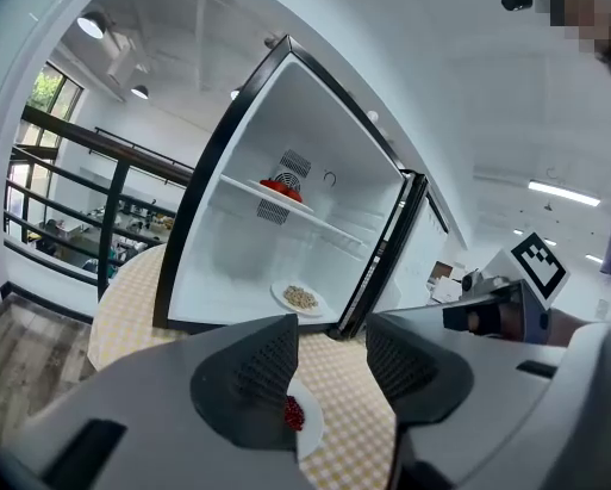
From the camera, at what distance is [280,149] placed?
42.8cm

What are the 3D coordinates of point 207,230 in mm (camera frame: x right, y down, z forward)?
(-236, -31, 416)

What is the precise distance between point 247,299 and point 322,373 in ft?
0.708

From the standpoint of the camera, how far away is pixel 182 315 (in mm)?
251

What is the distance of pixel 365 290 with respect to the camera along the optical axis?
1.429 ft

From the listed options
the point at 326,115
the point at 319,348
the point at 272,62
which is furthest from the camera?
the point at 319,348

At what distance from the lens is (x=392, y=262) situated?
406 millimetres

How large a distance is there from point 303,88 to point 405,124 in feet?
5.758

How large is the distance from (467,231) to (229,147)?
5556 millimetres

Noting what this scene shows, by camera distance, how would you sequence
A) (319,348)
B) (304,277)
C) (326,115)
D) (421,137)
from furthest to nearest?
(421,137) > (304,277) > (319,348) > (326,115)

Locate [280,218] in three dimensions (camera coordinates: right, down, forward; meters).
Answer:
(-0.071, -0.073, 0.507)

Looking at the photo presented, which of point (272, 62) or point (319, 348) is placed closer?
point (272, 62)

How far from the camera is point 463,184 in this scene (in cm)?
263.2

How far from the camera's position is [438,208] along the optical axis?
478 mm

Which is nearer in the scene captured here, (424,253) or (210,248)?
(210,248)

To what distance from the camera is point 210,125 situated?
11.359 ft

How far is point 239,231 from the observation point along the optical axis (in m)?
0.460

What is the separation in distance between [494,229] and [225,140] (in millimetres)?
6584

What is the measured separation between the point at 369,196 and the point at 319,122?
244 mm

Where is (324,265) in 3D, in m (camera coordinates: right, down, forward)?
(0.056, 0.061, 0.539)

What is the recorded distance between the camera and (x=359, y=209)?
1.587 ft

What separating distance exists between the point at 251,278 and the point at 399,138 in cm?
193.7
